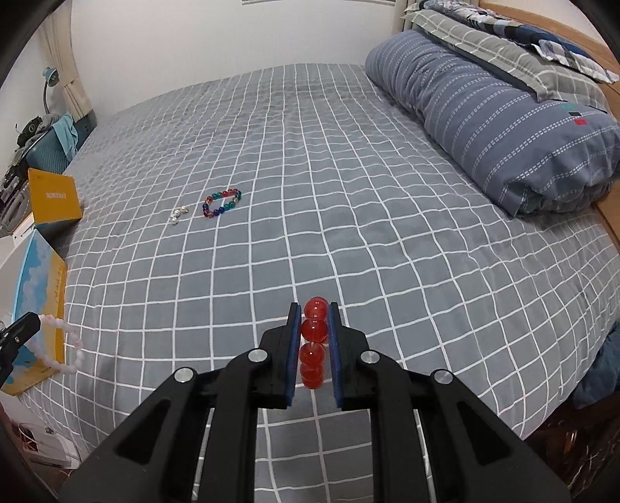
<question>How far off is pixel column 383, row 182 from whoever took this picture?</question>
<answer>approximately 37.9 cm</answer>
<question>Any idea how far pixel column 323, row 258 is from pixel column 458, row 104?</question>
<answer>approximately 40.4 cm</answer>
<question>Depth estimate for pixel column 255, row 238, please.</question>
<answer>approximately 31.3 cm</answer>
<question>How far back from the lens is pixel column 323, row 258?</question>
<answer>approximately 29.0 cm</answer>
